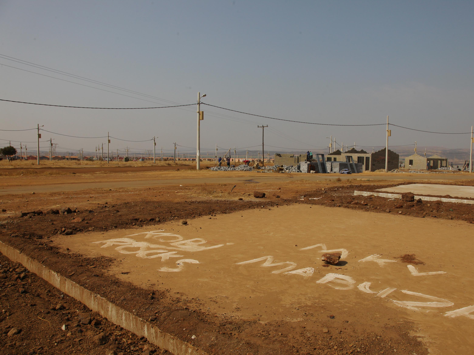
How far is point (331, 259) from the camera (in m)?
5.477
